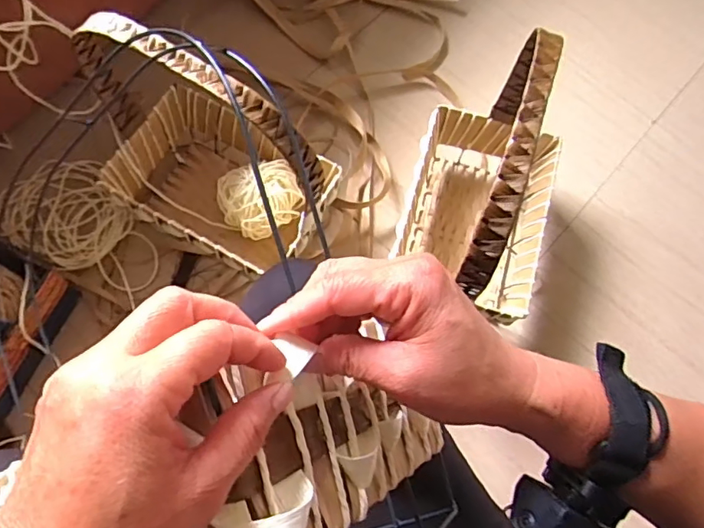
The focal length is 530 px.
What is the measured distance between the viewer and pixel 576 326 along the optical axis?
1.021 m

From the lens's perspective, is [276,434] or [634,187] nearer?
[276,434]

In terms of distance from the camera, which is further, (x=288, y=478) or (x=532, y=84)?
(x=532, y=84)

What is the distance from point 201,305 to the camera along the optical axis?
0.234 metres

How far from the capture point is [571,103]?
1.151 meters

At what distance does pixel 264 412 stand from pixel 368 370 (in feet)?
0.183

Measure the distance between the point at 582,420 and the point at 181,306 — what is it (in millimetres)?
205

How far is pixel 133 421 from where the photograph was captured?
0.600ft

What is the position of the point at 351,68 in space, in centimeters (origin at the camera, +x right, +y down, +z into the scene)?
(-0.1, -42.0, 113.8)

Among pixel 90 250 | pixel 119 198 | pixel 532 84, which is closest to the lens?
pixel 532 84

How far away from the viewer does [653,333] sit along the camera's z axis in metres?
1.008

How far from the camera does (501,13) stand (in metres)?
1.248

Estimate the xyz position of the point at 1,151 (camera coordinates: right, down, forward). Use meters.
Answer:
(-0.702, -0.226, 1.083)

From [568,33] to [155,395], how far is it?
1234mm

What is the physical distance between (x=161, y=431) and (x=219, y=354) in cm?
3.6

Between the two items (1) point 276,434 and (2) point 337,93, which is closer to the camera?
(1) point 276,434

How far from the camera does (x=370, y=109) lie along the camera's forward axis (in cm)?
114.0

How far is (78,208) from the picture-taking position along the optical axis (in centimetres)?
101.2

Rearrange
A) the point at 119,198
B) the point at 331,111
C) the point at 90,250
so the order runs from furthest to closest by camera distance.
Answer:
the point at 331,111
the point at 90,250
the point at 119,198

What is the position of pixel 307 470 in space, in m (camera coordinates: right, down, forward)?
(-0.021, 0.100, 0.260)

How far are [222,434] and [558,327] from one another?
3.043 feet

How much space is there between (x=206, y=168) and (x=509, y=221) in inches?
26.10

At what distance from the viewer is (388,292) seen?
24.8 centimetres
